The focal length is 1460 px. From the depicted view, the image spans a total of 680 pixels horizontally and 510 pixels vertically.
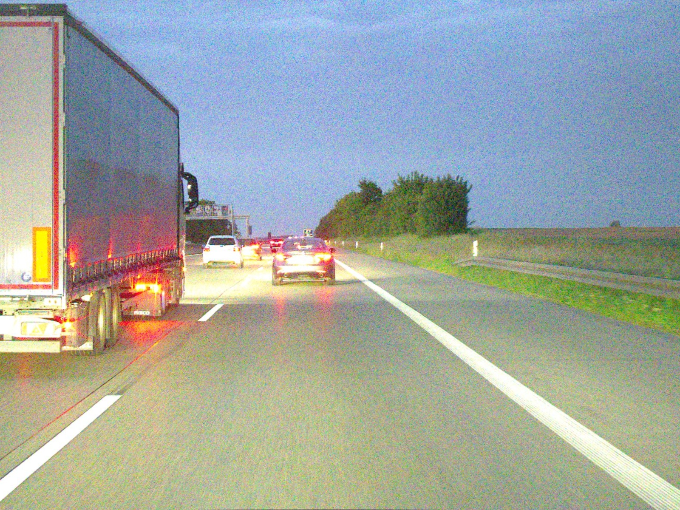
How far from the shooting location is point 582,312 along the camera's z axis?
28.2 metres

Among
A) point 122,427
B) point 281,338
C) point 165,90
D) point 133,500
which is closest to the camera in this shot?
point 133,500

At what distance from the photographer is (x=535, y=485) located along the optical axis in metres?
9.11

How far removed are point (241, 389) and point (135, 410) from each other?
73.8 inches

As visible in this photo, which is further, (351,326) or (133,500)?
(351,326)

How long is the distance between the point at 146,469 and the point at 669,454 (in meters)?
3.66

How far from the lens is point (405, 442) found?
429 inches

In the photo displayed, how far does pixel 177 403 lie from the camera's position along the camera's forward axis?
13.4 m

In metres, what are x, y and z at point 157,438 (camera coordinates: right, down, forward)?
(-1.38, 1.38, 11.02)

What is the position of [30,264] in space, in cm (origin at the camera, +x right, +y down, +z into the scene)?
(-297, 9, 1391)

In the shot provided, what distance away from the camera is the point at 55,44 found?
13951mm

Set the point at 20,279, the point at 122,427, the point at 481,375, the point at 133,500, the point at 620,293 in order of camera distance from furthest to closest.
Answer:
the point at 620,293 → the point at 481,375 → the point at 20,279 → the point at 122,427 → the point at 133,500

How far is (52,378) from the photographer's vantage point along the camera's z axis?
13.9m

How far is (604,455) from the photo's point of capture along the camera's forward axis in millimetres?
10243

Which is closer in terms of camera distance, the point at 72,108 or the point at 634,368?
the point at 72,108

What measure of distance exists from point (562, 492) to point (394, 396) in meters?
5.38

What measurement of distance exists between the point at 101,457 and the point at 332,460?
5.27ft

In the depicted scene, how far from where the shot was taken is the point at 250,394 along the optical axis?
14254 millimetres

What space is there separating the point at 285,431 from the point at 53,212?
377cm

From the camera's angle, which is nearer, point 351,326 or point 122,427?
point 122,427

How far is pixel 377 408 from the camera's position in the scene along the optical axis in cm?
1310

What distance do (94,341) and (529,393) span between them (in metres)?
5.49

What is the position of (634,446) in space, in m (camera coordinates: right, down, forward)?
(2.15, 1.39, 10.69)
